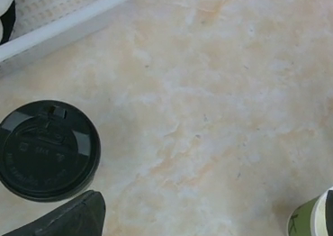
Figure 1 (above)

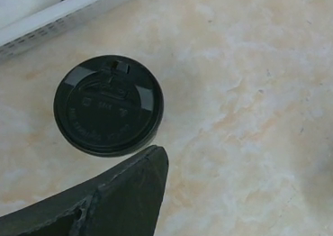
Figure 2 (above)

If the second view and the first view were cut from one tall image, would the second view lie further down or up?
down

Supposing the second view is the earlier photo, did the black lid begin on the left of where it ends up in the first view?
no

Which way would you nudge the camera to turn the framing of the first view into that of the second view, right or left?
left

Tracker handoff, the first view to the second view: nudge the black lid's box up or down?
up

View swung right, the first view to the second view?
no

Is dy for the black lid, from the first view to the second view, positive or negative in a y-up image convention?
positive

